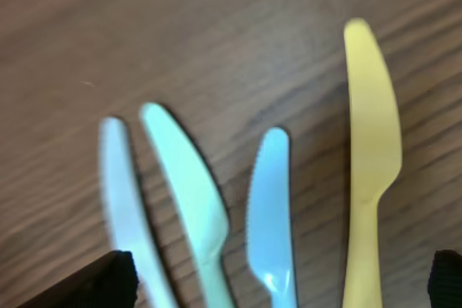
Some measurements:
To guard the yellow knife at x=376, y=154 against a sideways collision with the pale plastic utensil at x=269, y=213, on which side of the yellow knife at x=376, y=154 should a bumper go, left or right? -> left
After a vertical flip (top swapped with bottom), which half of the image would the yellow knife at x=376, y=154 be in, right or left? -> right
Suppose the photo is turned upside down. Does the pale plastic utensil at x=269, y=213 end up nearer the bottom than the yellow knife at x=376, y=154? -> no
